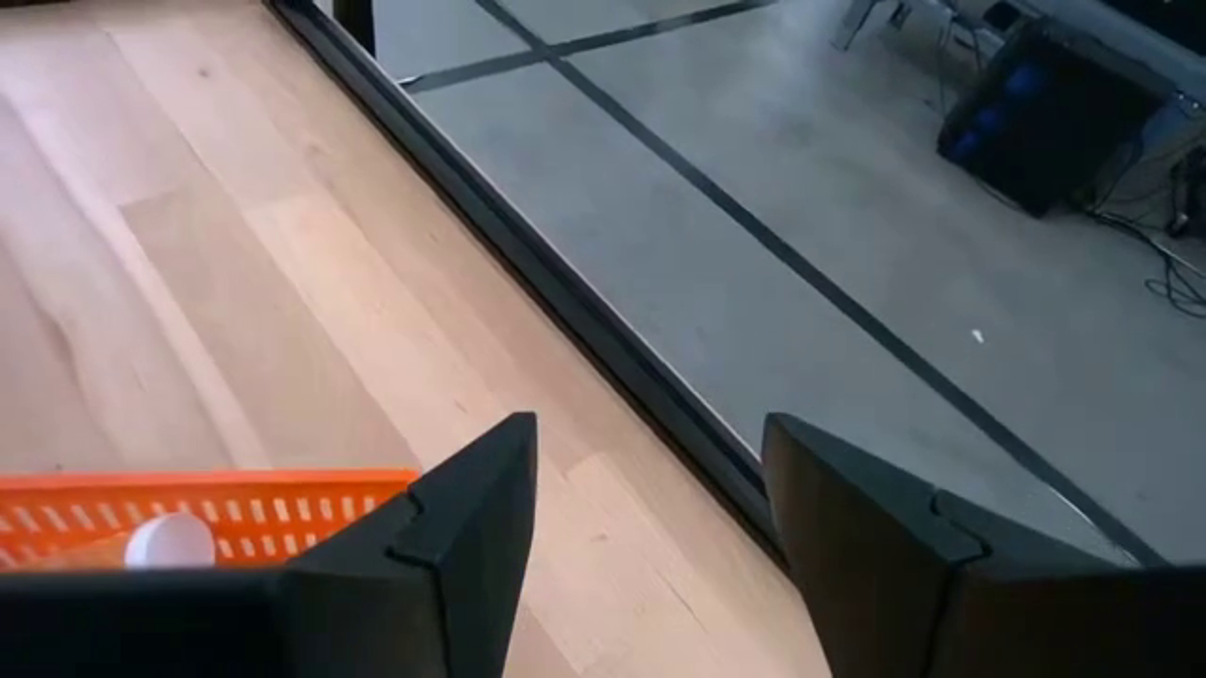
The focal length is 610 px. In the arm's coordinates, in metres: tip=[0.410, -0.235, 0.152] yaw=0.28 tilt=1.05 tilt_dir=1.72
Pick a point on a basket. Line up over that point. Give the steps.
Basket: pixel (208, 507)
Going straight down, the gripper lands at: (535, 643)
Error right in the picture ≈ -0.114 m
Error up in the picture ≈ 0.024 m
Picture right, in the arm's axes = (cos(yaw), sin(yaw)) = (cos(0.28), sin(0.28)) = (0.961, 0.276)
Picture up, in the arm's axes = (-sin(yaw), cos(yaw)) = (-0.276, 0.961)
Move = error right * picture right + error up * picture up = -0.114 * (0.961, 0.276) + 0.024 * (-0.276, 0.961) = (-0.116, -0.008) m
Goal = tip + move = (0.410, -0.235) + (-0.116, -0.008) = (0.294, -0.243) m
Length of the move = sqrt((-0.116)^2 + (-0.008)^2) = 0.116 m
Lined up already (within 0.02 m)? 0.116 >= 0.02, so no
